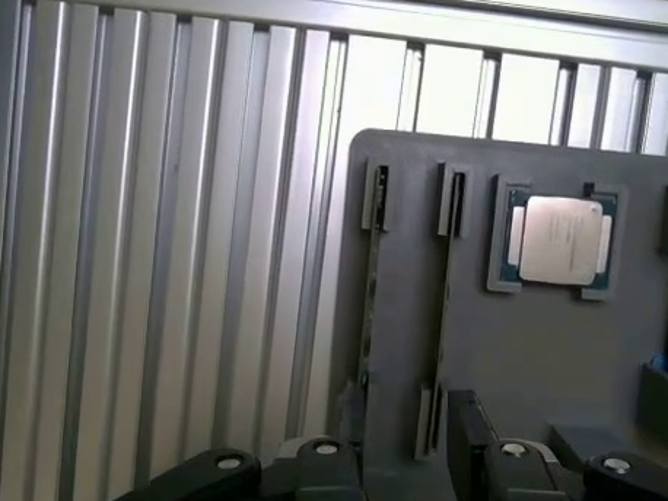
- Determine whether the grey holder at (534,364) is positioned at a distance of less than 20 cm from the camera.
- Nope.
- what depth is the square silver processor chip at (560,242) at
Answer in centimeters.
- Its depth is about 27.4 cm.
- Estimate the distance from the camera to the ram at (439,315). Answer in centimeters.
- Maybe 29.3 cm.
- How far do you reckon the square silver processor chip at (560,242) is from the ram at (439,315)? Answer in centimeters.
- approx 7.0 cm
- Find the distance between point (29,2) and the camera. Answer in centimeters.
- Estimated at 30.1 cm.
